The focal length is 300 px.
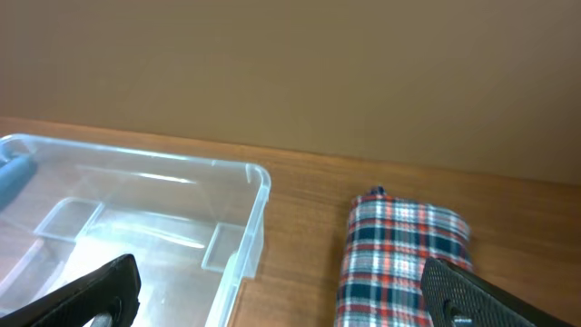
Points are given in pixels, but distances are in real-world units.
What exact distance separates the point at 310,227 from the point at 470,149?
0.283 metres

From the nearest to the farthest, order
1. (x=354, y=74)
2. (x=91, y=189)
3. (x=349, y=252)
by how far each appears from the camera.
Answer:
(x=349, y=252) < (x=354, y=74) < (x=91, y=189)

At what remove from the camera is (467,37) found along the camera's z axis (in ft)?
1.115

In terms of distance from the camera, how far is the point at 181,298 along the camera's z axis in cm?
37.8

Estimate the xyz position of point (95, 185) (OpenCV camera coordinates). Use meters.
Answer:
(-0.294, 0.036, 0.448)

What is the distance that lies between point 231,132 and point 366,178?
254 millimetres

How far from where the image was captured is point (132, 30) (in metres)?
0.422

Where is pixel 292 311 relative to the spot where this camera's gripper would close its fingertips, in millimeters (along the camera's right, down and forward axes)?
(6, 149, 268)

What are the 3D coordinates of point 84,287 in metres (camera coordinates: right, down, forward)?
(-0.048, 0.030, 0.069)

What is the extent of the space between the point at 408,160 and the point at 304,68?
0.245 meters

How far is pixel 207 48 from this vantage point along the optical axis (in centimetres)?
42.0

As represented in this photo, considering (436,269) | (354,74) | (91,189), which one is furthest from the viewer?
(91,189)

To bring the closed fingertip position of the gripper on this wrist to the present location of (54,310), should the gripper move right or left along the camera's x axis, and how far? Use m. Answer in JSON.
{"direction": "left", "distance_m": 0.048}

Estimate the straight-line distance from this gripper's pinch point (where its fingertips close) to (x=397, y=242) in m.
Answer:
0.299

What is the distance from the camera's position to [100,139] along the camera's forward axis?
1.933 ft

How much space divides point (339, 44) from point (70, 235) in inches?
19.00

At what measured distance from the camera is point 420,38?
0.351 metres

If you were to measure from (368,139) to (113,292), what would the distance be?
0.457 meters

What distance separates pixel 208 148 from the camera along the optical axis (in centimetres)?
56.0

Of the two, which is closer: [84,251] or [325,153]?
[84,251]

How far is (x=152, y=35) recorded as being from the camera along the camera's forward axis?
42.3 centimetres

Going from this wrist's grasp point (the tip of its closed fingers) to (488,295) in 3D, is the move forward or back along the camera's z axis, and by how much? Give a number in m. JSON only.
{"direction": "back", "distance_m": 0.027}

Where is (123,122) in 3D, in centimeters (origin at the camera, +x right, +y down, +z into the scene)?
(-33.0, -8.1, 58.7)

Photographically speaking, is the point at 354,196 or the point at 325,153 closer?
the point at 354,196

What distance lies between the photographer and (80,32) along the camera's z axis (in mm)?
444

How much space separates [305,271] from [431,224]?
0.173m

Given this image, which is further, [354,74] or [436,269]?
[354,74]
